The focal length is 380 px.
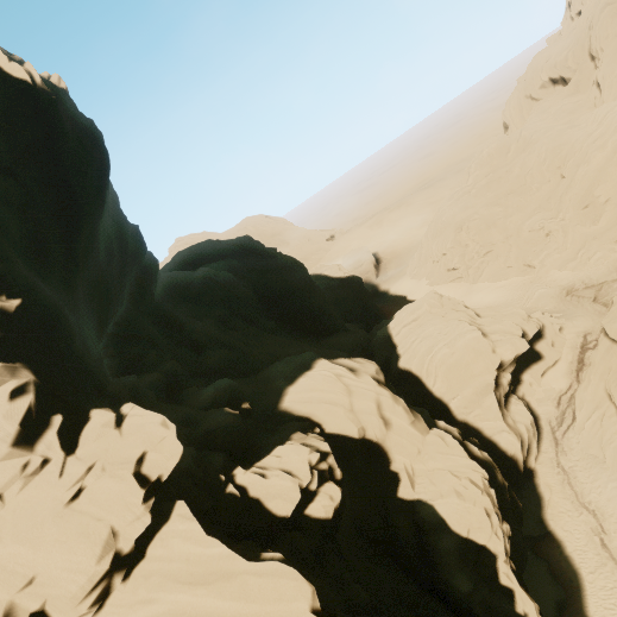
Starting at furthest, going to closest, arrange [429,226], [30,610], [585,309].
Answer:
[429,226] > [585,309] > [30,610]

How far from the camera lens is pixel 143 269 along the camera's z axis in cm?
2835

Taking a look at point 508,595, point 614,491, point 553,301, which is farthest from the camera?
point 553,301

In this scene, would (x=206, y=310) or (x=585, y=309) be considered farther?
(x=585, y=309)

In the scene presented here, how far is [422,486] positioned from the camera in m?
20.3

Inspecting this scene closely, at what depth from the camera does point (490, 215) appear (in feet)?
170

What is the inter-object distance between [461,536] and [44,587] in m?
16.4

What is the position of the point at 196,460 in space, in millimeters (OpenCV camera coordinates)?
(-4471, 6067, 15701)

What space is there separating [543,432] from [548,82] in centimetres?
5689

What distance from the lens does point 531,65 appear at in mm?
60541

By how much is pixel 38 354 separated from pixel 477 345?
87.6 ft

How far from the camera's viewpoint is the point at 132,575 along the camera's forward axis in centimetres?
1246

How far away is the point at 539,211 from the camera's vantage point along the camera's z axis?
49.0 m

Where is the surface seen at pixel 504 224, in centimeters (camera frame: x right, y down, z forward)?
(2683, -1163, 5084)

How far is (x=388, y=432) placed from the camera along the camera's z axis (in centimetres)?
2186

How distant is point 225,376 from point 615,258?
45512 mm

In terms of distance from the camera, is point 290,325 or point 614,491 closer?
point 614,491

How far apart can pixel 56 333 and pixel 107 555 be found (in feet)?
25.1

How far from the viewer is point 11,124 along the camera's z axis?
17450mm

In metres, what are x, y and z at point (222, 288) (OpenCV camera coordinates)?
(-8.24, -2.04, 36.94)

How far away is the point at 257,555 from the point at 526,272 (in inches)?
2015

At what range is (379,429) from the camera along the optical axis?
21.5 m

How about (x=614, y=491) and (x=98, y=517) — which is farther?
(x=614, y=491)
